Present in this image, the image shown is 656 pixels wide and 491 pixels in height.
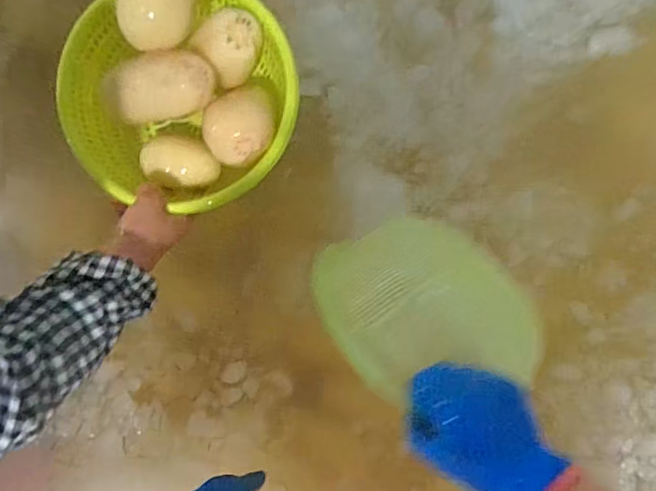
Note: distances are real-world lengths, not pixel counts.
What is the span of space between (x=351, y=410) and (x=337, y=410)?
0.69 inches

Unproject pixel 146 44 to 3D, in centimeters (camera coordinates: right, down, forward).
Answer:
(-18.6, -20.4, 55.6)

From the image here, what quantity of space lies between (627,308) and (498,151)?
0.259 m

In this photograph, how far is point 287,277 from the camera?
67.1 cm

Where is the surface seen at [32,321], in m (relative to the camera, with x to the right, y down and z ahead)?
(-0.237, 0.063, 0.423)

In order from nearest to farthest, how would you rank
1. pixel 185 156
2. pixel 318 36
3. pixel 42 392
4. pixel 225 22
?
pixel 42 392 → pixel 225 22 → pixel 185 156 → pixel 318 36

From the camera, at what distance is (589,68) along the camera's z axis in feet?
2.276

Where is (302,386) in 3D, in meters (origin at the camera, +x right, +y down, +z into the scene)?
(-0.032, 0.179, 0.644)

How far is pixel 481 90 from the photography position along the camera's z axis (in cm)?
70.3

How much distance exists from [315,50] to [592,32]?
36.7cm

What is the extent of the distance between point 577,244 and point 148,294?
1.720 ft

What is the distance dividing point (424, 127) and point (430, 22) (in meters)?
0.149

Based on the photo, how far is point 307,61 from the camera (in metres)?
0.704

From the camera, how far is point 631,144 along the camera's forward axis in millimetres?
674

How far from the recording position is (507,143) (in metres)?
0.695

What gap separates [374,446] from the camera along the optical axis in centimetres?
62.9

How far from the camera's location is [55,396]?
40.6 centimetres

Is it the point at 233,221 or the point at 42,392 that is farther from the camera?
the point at 233,221

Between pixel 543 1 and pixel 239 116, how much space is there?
0.443m

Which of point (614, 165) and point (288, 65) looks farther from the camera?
point (614, 165)

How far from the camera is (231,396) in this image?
63.7cm

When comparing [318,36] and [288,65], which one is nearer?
[288,65]

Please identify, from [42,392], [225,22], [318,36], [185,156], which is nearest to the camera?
[42,392]
